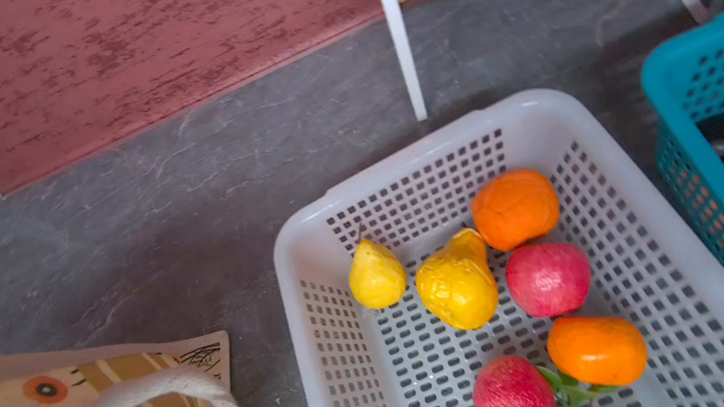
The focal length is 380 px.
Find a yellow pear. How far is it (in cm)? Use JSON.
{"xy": [455, 279], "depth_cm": 29.7}
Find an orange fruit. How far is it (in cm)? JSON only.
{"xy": [514, 205], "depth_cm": 30.1}
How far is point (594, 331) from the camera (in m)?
0.26
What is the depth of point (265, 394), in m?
0.39
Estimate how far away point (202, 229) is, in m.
0.49
